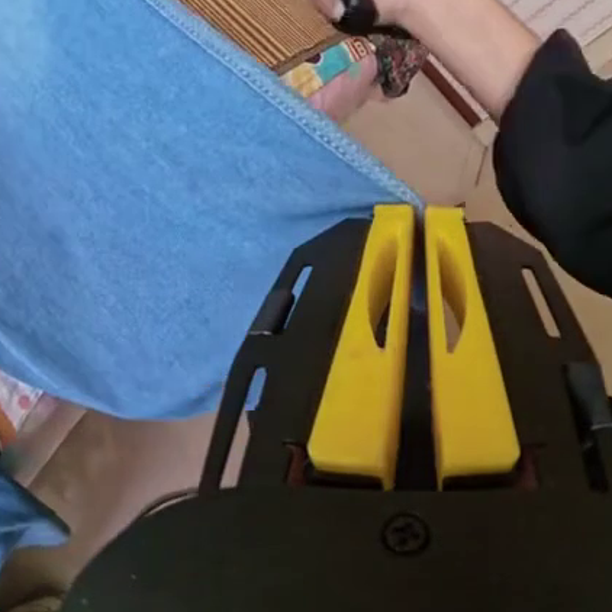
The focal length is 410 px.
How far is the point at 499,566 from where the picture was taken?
46 millimetres

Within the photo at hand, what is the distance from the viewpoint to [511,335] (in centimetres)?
7.8

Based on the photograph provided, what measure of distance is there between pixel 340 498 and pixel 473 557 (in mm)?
20

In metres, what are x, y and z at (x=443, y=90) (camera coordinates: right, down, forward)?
(0.754, -1.239, 2.054)

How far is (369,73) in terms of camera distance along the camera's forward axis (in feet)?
1.762

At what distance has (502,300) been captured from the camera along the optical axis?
3.33 inches

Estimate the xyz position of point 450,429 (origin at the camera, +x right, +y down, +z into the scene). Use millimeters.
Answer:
(24, 22, 67)

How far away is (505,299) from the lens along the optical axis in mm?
85

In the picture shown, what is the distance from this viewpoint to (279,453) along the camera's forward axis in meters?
0.072

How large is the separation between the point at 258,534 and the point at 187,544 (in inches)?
0.43

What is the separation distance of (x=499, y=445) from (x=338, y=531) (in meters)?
0.030

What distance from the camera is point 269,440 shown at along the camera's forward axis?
74mm

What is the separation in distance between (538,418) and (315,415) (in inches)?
1.57

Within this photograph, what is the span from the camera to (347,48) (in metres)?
0.473

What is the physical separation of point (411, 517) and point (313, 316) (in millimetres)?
48

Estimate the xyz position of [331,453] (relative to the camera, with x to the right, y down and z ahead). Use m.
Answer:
(0.003, 0.025, 0.070)

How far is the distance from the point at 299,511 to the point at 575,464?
1.75 inches

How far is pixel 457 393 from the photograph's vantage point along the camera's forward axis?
7.2 centimetres
